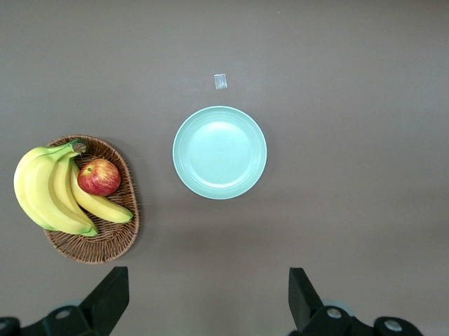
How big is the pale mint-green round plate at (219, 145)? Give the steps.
Real span ≈ 19.8 cm
Edge pixels: (172, 152), (266, 152)
Span in pixels = 266 - 172 = 94 px
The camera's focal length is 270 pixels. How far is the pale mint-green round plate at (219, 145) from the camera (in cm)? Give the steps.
Distance from the camera = focal length * real span / span in pixels = 270 * 19.8 / 94 = 56.9 cm
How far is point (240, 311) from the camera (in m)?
0.648
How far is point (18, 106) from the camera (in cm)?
57.1
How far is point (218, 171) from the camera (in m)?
0.595
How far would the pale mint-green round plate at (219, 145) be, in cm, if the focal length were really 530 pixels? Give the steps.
Distance from the camera = focal length * real span / span in pixels = 530 * 19.8 / 94 = 111.6 cm
